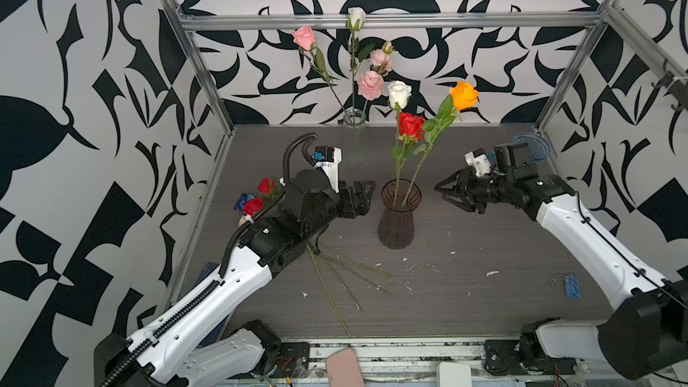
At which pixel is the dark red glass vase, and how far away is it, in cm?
(396, 229), 94.6 cm
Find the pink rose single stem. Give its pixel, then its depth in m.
(304, 37), 0.852 m
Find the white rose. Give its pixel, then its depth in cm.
(356, 16), 89.5 cm
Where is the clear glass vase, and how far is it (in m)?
(356, 149), 1.062 m
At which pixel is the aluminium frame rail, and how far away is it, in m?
(191, 22), 0.953 m
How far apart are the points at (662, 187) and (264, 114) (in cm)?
120.5
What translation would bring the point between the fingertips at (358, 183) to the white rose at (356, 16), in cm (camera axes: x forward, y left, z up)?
15.5, 1.1, 44.0
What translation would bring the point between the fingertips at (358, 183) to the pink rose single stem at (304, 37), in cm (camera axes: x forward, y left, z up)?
11.1, 14.4, 36.6
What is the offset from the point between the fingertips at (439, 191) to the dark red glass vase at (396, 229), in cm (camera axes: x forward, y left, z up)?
14.5, 9.4, -12.1
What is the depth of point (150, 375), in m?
0.388
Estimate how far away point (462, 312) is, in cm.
82.2
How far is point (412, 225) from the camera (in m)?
0.946
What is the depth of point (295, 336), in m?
0.791
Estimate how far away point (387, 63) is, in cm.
92.2
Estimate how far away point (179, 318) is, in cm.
42.5
